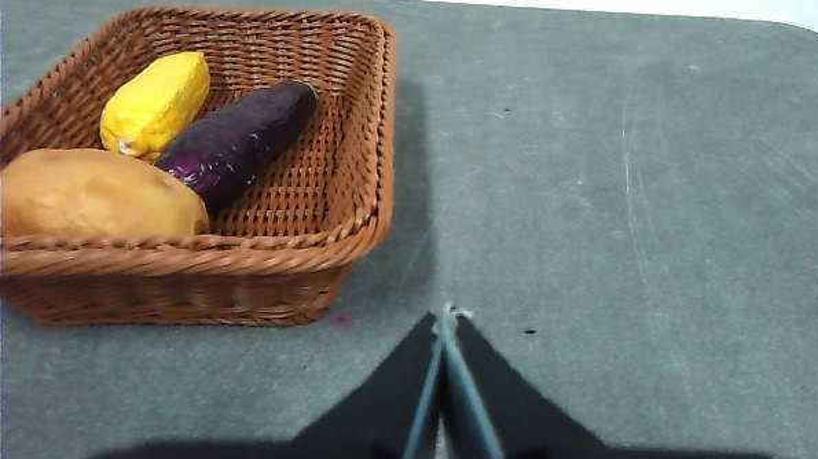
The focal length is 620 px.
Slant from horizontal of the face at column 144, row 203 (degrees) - 31 deg
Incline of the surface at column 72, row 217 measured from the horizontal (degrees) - 40 deg
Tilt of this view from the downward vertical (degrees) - 53 deg
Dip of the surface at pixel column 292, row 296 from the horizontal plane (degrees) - 70 deg
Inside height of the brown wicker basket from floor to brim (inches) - 2.4 in
